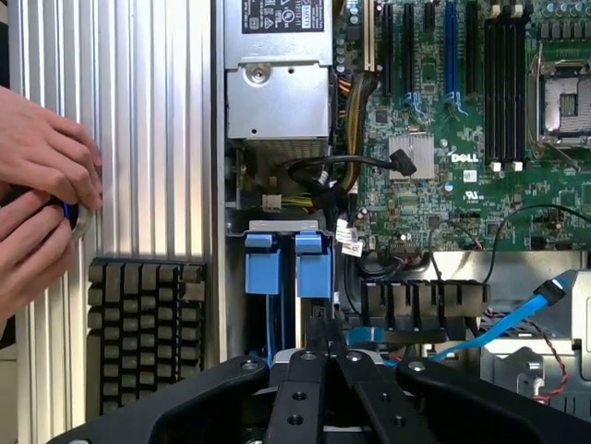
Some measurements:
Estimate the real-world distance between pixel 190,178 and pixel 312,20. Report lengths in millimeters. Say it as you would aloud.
two hundred thirty-one millimetres
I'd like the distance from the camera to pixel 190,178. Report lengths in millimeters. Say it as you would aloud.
four hundred one millimetres
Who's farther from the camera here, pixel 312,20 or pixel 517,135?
pixel 517,135
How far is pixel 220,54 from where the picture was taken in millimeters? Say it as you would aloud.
two hundred twenty-two millimetres
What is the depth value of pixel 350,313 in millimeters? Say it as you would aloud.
three hundred seventy-three millimetres
